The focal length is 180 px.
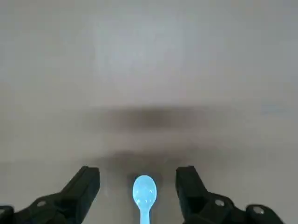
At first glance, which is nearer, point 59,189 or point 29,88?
point 29,88

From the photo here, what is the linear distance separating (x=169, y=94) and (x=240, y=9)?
129mm

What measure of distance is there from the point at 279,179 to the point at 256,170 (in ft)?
0.120

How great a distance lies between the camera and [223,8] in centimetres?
20.9

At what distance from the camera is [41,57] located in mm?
220

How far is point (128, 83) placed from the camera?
8.88 inches

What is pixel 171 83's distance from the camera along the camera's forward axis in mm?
225

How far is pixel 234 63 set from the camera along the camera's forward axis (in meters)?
0.220

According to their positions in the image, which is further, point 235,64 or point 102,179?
point 102,179

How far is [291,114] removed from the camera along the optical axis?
9.14 inches

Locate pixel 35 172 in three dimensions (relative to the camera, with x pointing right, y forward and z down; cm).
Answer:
(-16.0, 24.8, 8.1)

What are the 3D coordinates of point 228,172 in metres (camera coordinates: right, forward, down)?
(0.108, 0.248, 0.081)

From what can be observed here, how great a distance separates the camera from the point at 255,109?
9.10 inches

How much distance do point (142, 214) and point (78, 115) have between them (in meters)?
0.159

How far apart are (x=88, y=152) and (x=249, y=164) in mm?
220

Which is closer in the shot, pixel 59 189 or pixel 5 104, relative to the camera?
pixel 5 104

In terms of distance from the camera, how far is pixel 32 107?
232 mm
